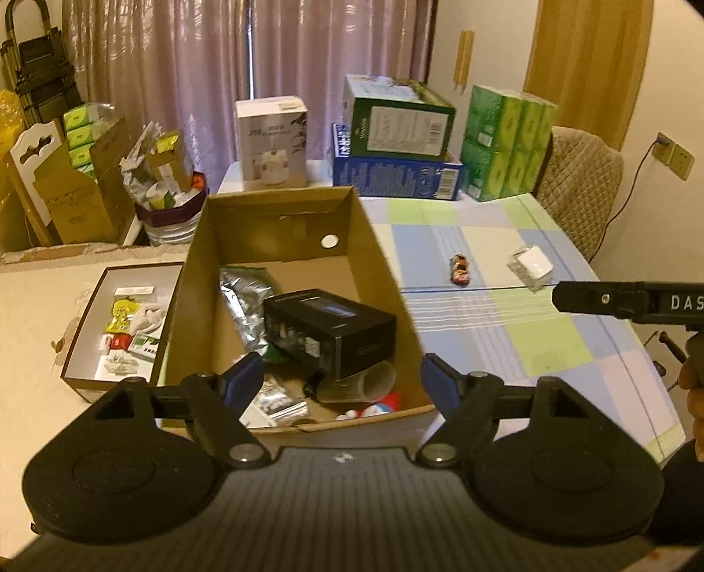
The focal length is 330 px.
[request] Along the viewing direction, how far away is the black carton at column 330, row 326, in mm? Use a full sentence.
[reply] From the viewpoint of this photo, the black carton at column 330, row 326 is 293 millimetres away.
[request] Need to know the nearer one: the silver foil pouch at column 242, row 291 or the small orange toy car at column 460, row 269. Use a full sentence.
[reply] Looking at the silver foil pouch at column 242, row 291 and the small orange toy car at column 460, row 269, the camera sits closer to the silver foil pouch.
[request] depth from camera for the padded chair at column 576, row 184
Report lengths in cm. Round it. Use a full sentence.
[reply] The estimated depth of the padded chair at column 576, row 184 from the camera is 81 centimetres.
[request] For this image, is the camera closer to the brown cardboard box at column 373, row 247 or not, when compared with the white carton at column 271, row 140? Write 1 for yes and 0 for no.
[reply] 1
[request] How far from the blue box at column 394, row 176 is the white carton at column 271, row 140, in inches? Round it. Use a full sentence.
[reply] The vector from the white carton at column 271, row 140 to the blue box at column 394, row 176 has a length of 10 inches.
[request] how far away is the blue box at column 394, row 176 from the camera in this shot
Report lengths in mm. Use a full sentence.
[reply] The depth of the blue box at column 394, row 176 is 655 millimetres.
